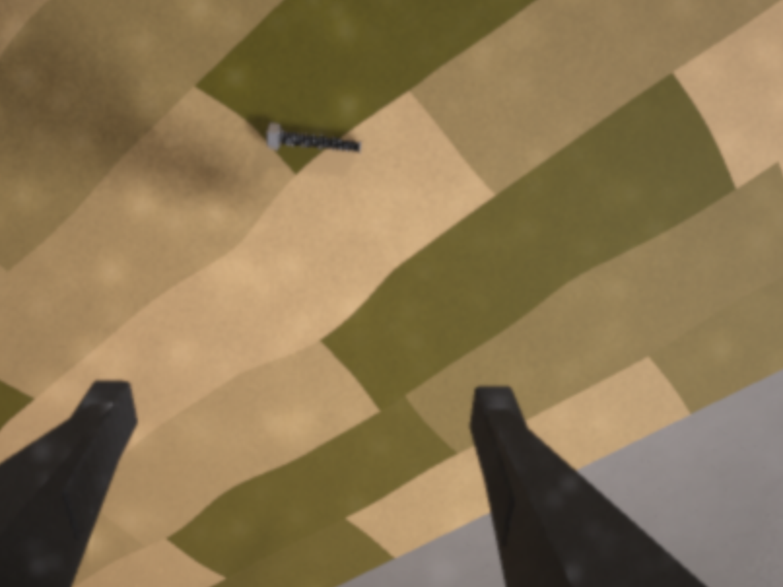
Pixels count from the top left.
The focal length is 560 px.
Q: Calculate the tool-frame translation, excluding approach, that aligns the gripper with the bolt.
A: 3 millimeters left, 43 millimeters up
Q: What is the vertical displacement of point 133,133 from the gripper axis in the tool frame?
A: 44 millimeters up
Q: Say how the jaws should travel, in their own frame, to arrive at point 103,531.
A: 93 millimeters left, 123 millimeters down, 67 millimeters forward
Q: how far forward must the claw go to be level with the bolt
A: approximately 57 millimeters
